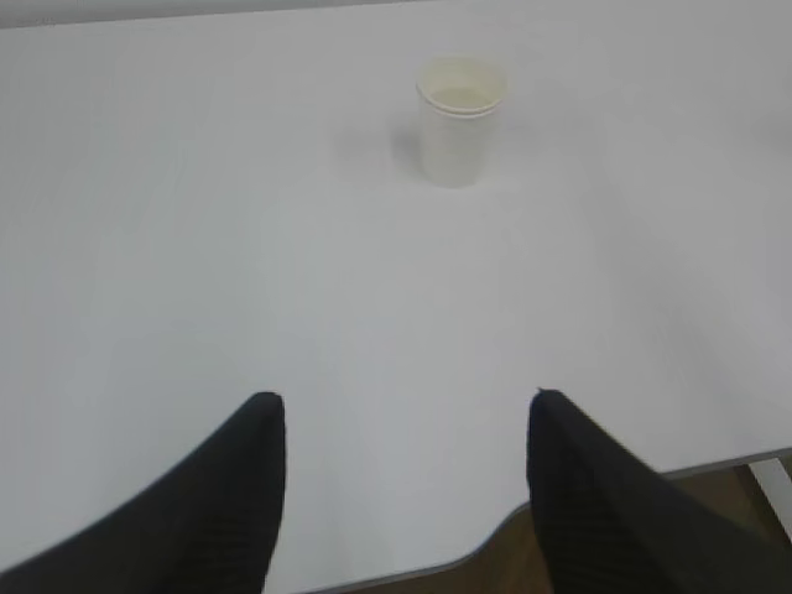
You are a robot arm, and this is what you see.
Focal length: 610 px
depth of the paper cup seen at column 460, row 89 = 481 millimeters.
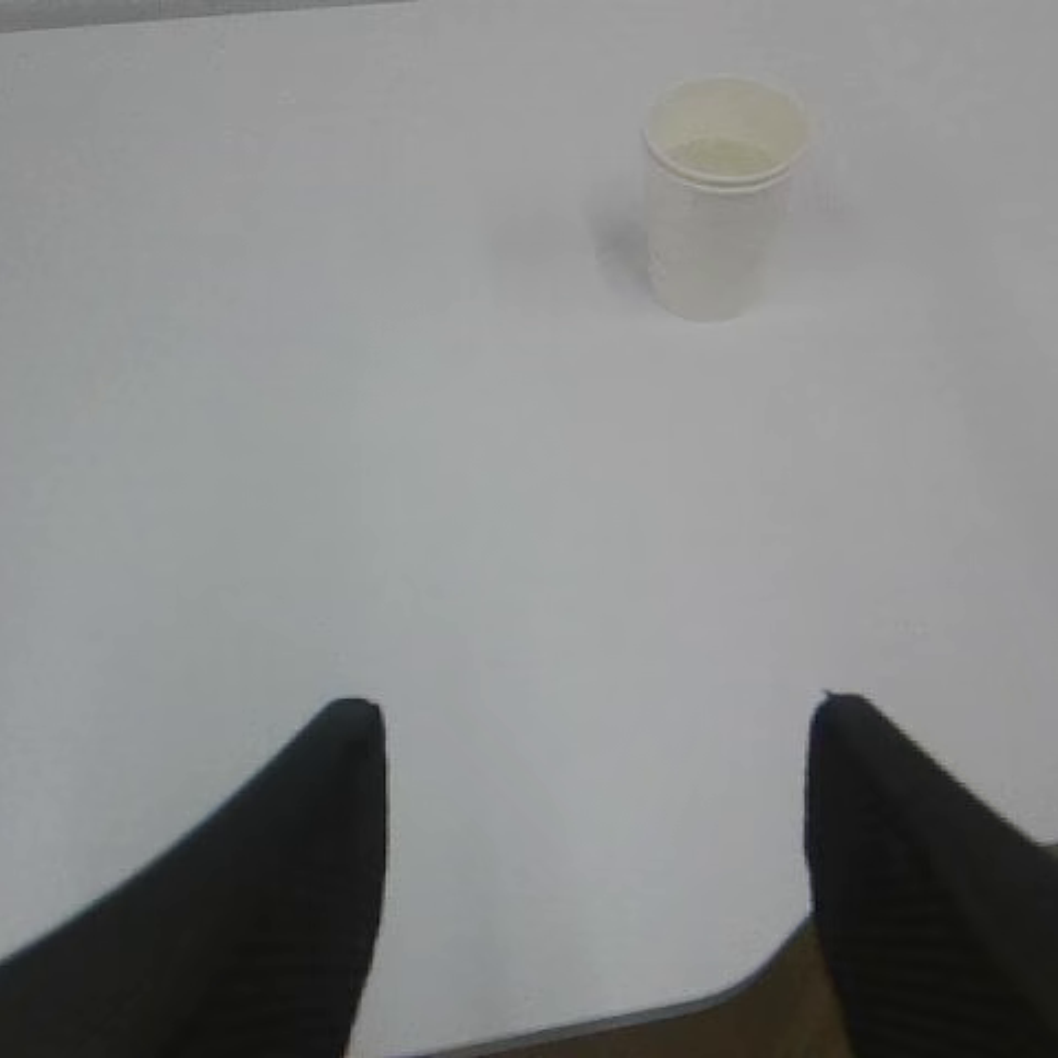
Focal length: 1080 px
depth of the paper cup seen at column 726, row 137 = 474 millimeters.
